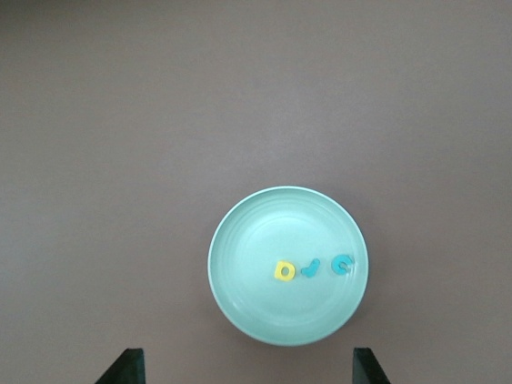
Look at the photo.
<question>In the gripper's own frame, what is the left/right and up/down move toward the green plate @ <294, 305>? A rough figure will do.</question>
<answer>Go 4 centimetres to the right and 7 centimetres down.</answer>
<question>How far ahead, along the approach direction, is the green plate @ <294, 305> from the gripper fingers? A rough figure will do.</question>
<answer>Close to 28 centimetres.</answer>
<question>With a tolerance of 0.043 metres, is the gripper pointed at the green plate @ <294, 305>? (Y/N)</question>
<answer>N</answer>
